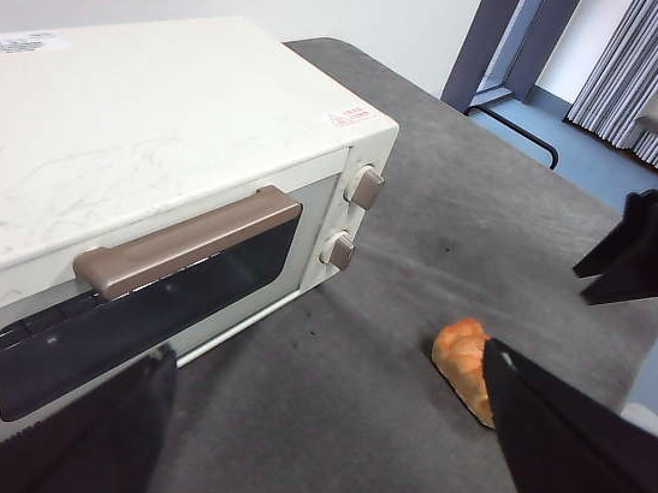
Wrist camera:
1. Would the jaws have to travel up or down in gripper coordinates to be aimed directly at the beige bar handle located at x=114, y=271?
down
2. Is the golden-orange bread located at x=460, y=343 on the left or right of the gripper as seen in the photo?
right
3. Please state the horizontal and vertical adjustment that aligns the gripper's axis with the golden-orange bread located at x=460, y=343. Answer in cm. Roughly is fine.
right: 12cm, down: 22cm
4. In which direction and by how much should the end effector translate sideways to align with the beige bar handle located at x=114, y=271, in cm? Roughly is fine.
left: 10cm
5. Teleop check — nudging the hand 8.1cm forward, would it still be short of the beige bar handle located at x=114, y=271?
yes
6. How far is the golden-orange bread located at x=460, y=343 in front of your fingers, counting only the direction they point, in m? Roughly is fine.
0.34m
